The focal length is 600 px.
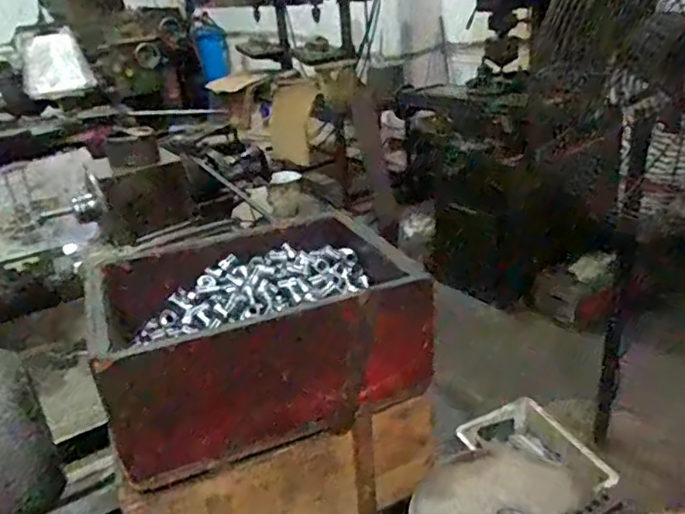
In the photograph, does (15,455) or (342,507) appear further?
(342,507)

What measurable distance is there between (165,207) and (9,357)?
2.214 ft

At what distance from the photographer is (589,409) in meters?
1.900

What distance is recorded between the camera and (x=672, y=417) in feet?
6.389

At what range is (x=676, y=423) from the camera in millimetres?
1967

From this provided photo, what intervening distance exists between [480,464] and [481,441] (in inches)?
7.28

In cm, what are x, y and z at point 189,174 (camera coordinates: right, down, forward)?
(-33.4, -18.0, 130.6)

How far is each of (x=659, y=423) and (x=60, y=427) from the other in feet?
5.871

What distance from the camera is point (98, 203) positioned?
4.142 ft

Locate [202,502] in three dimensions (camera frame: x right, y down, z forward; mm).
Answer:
(-148, 260, 632)

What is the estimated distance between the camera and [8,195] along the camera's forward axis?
2554 millimetres

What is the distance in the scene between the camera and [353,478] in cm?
71.6

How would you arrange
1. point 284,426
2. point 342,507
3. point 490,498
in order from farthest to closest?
point 342,507 > point 284,426 > point 490,498

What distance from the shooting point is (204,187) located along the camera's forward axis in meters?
1.314

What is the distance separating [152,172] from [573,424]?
1.482 meters

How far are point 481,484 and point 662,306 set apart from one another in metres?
1.915

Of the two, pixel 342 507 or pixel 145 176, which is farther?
pixel 145 176

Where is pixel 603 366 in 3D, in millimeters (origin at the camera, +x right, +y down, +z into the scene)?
(884, 372, 2029)

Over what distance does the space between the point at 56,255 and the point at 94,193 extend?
0.153 metres

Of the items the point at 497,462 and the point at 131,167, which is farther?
the point at 131,167

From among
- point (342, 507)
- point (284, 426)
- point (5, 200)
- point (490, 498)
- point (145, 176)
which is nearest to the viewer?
point (490, 498)

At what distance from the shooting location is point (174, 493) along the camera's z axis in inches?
24.14

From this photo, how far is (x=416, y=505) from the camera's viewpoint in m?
0.587
